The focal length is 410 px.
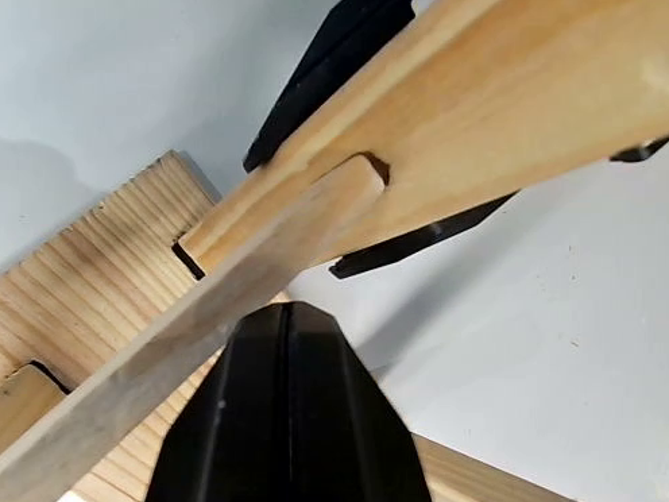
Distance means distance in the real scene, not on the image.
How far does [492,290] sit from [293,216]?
0.892 ft

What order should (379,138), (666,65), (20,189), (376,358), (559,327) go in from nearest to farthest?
(666,65) → (379,138) → (20,189) → (376,358) → (559,327)

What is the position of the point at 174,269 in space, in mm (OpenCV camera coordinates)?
(-77, 9, 192)

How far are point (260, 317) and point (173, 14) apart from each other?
18.9cm

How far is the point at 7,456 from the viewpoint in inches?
2.83

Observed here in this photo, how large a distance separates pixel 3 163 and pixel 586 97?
0.210 meters

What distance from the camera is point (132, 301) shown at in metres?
0.184

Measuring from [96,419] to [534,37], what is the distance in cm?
11.0

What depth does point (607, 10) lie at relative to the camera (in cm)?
6.8

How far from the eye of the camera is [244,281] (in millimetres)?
99

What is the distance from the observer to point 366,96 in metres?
0.096

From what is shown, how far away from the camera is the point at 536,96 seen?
80mm

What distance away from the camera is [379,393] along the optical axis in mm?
69

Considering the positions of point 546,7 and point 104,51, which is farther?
point 104,51

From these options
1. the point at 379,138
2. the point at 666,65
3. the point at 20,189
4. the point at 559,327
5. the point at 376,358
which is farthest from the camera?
the point at 559,327

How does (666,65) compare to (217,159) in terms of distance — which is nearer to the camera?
(666,65)

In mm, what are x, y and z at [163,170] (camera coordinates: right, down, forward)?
(-82, -38, 195)

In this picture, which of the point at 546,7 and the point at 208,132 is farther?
the point at 208,132

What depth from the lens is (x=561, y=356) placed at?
38.5 centimetres

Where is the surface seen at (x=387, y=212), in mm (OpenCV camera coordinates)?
(14, -10, 116)

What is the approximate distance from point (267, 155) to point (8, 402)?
0.426 feet

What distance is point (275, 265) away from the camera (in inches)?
4.11

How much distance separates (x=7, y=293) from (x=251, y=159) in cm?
12.5
